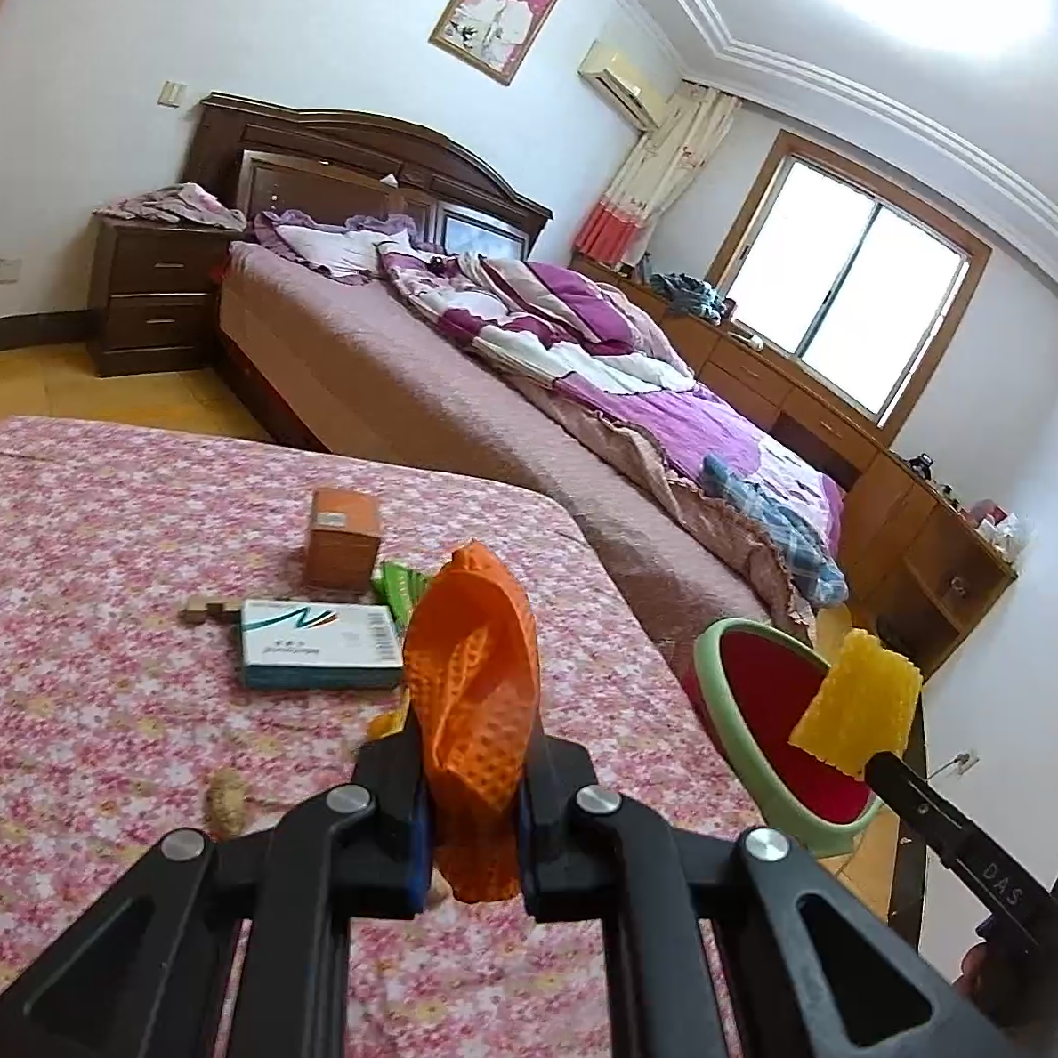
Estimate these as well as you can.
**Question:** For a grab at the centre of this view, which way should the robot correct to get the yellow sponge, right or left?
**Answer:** Right.

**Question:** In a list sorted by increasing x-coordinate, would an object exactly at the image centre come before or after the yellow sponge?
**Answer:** Before.

